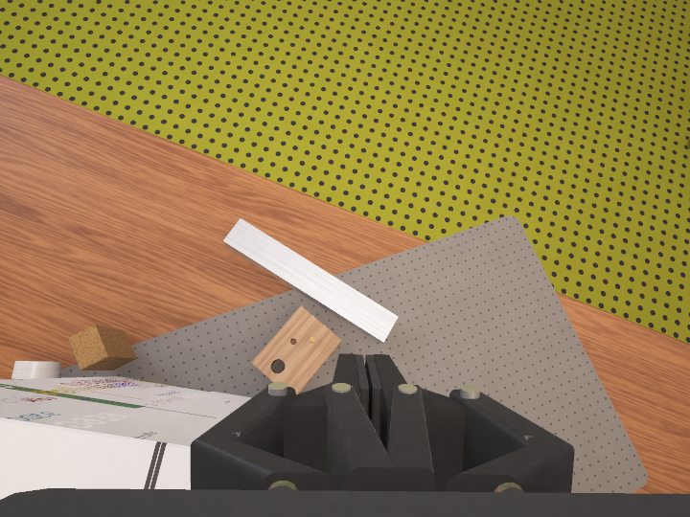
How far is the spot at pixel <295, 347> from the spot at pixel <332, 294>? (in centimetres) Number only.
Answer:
5.7
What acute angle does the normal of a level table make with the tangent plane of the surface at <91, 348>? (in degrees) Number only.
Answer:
90
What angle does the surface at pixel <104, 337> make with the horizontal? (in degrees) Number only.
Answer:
89
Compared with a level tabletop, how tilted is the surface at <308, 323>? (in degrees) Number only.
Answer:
0
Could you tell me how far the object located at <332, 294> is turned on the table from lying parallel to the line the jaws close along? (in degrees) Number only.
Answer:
31
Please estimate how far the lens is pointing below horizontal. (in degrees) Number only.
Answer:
73
